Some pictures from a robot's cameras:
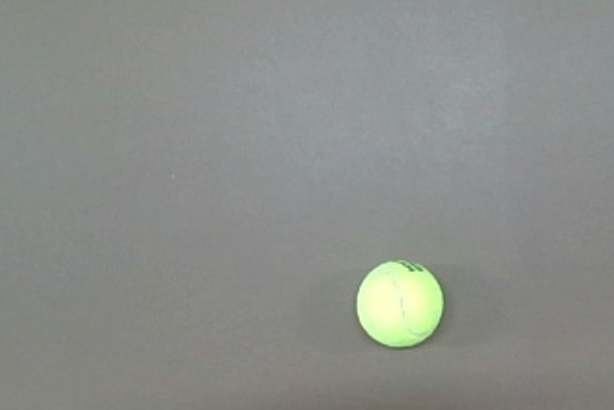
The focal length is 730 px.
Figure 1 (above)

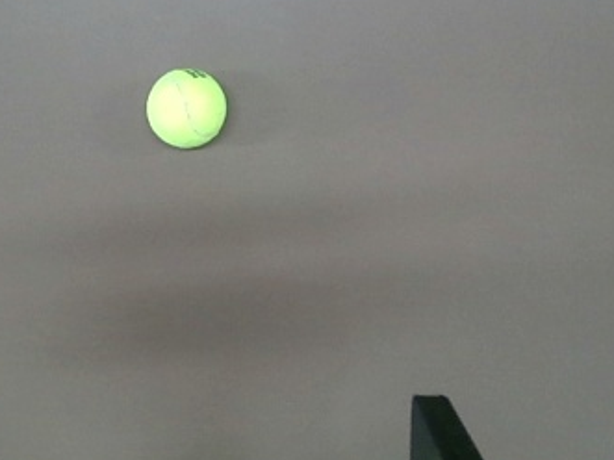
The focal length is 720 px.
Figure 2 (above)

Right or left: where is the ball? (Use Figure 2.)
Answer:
left
